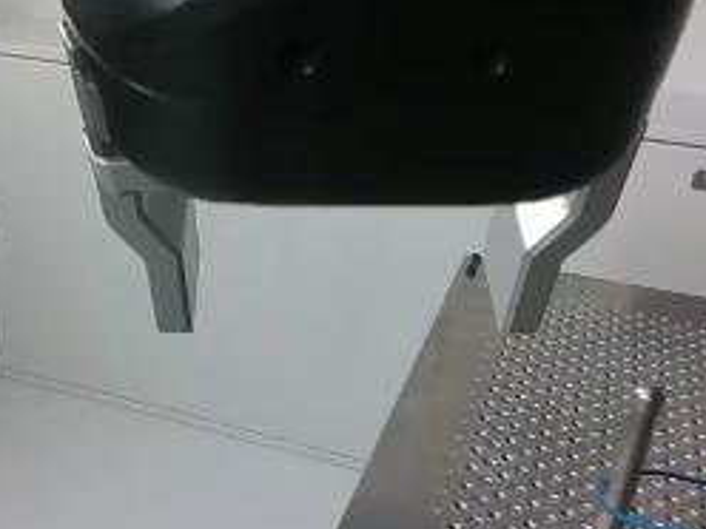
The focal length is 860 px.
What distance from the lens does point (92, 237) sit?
1.573 m

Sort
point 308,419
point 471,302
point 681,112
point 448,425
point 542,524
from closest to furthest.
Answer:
point 542,524
point 448,425
point 471,302
point 681,112
point 308,419

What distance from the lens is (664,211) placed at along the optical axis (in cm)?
127.1

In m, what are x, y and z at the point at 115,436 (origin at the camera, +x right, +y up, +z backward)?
(-0.454, -0.330, -1.622)

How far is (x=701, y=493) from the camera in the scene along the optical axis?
1.846ft

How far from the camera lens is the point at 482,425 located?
0.607 m

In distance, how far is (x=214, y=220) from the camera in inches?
58.50

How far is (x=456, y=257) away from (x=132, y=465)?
0.700 meters

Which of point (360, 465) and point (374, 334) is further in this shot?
point (360, 465)

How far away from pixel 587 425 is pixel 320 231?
0.865 meters

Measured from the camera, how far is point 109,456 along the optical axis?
1.562 meters

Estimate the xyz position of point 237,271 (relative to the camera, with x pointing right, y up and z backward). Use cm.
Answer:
(-20.3, -1.3, -151.3)

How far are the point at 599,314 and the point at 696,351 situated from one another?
0.084m

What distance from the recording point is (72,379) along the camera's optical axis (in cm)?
171.7

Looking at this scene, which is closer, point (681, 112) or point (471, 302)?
point (471, 302)

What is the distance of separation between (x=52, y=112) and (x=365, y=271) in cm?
62.2

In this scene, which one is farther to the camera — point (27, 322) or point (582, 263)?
point (27, 322)

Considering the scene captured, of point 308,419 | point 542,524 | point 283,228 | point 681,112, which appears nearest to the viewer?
point 542,524

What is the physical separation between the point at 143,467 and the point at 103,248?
0.409m

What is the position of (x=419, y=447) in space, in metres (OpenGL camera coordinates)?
(0.044, -0.121, -0.575)

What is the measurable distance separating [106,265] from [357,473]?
0.606 meters

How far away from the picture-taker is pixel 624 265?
1.316m

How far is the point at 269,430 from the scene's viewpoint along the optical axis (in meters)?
1.627
